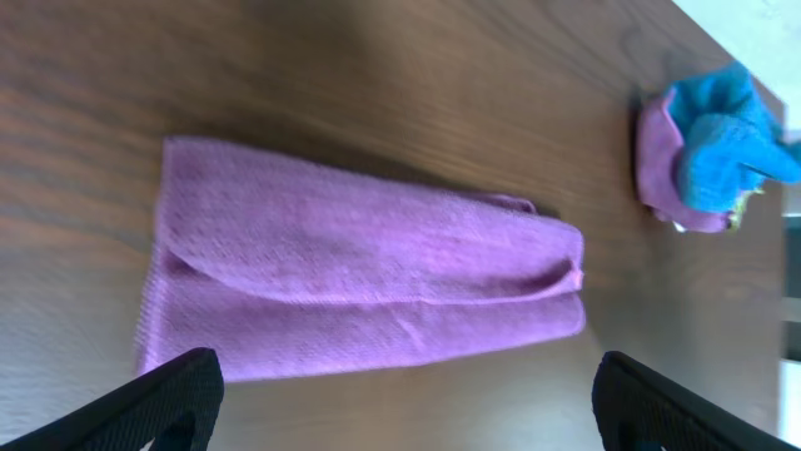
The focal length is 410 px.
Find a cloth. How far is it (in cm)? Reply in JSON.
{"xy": [332, 269], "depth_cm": 20.4}
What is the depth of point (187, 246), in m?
0.168
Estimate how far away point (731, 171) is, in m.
0.384
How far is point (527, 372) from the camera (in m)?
0.329
